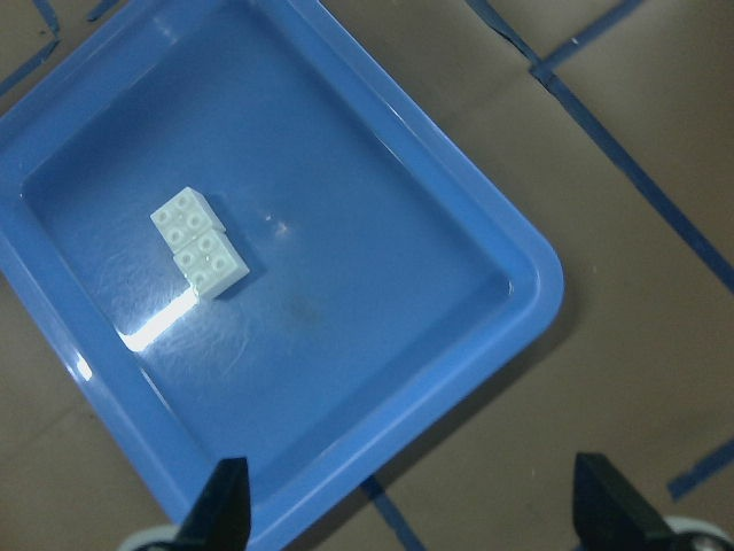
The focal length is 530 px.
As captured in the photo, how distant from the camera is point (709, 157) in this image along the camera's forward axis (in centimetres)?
30.9

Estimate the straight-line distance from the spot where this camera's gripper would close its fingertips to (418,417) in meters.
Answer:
0.13

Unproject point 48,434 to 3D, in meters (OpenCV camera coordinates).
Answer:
(-0.219, 0.109, 0.355)

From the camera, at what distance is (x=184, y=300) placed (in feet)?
1.15

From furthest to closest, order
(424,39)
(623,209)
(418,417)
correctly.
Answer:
(424,39)
(623,209)
(418,417)

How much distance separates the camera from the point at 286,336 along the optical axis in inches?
13.25

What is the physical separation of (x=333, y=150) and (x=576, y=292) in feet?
0.58

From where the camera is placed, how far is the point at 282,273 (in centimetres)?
34.3

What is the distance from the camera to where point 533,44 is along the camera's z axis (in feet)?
1.10

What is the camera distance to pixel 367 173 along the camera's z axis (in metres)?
0.34

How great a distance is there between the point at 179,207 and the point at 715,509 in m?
0.36

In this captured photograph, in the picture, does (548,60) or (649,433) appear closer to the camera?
(649,433)

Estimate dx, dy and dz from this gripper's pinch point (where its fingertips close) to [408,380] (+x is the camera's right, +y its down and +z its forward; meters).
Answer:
(0.010, 0.005, 0.159)

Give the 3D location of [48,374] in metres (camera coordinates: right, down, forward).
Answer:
(-0.222, 0.070, 0.361)

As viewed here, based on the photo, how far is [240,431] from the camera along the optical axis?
33.3 cm

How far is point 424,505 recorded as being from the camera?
30.9cm

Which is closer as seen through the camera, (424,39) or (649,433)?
(649,433)

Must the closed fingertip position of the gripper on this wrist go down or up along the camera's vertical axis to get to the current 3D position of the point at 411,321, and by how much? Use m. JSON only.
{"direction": "up", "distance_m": 0.029}

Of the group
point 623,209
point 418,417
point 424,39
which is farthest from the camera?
point 424,39

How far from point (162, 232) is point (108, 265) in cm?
5.8

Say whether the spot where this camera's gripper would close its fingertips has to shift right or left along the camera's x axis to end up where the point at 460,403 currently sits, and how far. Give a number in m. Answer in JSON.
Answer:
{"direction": "right", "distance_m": 0.040}

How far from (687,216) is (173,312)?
323mm

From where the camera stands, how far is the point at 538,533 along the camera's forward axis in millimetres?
297

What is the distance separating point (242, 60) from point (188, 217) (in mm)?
120

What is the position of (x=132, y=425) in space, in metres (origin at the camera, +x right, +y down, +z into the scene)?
(-0.145, 0.092, 0.318)

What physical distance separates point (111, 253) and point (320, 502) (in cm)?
21.9

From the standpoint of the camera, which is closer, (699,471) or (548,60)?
(699,471)
